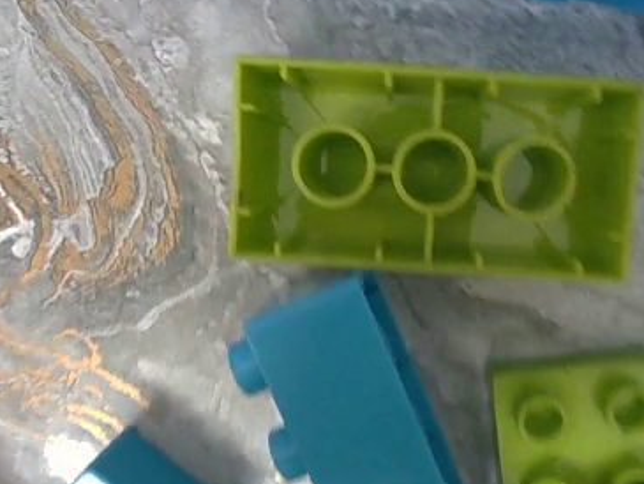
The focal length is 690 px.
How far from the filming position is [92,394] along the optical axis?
0.141 m

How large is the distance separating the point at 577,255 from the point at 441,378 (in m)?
0.036

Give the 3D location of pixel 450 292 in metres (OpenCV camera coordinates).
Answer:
(0.025, 0.010, 0.131)

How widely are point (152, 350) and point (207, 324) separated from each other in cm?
1.2

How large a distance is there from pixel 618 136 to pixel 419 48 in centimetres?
4.1

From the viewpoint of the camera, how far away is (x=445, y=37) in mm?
126

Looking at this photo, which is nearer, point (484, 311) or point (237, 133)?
point (237, 133)

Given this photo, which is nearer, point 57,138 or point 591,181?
point 591,181

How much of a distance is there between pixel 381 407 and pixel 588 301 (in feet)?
0.169

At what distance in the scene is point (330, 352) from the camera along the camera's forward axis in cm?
10.3

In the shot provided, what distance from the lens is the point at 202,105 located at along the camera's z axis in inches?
5.22

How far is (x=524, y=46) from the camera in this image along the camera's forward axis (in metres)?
0.125

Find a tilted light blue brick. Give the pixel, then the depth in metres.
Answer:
[366,447], 0.104 metres

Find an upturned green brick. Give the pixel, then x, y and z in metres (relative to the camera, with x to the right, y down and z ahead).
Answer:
[436, 191], at (0.020, -0.009, 0.121)

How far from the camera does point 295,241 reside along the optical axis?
0.125 meters

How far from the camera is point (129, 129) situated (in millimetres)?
135

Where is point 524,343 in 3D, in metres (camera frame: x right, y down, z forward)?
(0.040, 0.020, 0.131)

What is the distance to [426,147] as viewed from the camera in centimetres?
11.5

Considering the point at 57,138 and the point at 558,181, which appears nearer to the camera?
the point at 558,181
